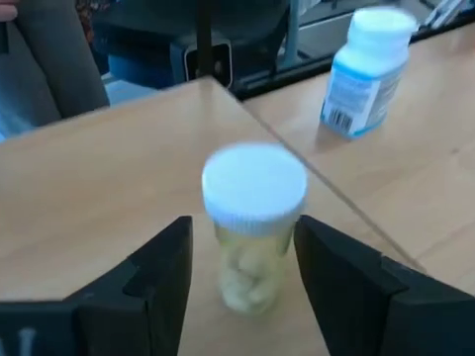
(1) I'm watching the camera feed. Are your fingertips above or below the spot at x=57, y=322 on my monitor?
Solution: Above
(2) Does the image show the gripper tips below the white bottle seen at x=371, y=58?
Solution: Yes
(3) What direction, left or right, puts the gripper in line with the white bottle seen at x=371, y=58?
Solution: Right
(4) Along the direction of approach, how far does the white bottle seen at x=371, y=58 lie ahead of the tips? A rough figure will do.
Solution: 13 centimeters
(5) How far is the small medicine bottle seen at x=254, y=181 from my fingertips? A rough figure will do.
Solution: 3 centimeters
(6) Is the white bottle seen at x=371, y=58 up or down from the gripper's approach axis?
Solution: Up
